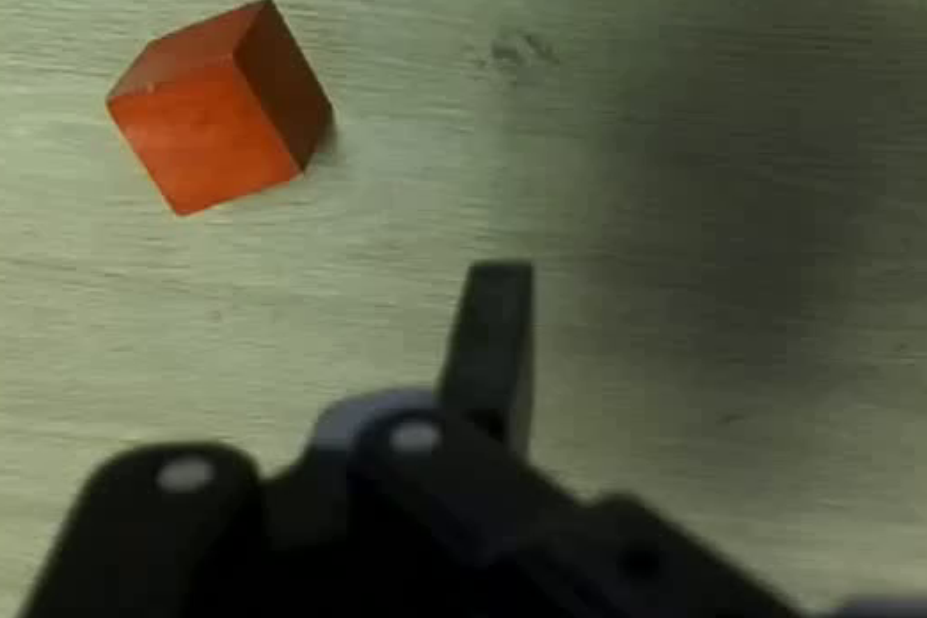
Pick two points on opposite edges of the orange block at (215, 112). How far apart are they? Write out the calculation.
True size ~ 5.2 cm
Edge pixels: (137, 156), (305, 63)
Size in the image = sqrt((305 - 137)**2 + (156 - 63)**2) = 192 px
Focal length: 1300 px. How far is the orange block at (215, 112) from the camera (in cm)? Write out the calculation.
Depth = focal length * true size / size in the image = 1300 * 5.2 / 192 = 35.2 cm
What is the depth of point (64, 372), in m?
0.44
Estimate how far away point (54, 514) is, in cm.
47.0
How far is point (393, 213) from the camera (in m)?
0.40
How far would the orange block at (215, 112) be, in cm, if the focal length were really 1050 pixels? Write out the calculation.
Depth = focal length * true size / size in the image = 1050 * 5.2 / 192 = 28.4 cm
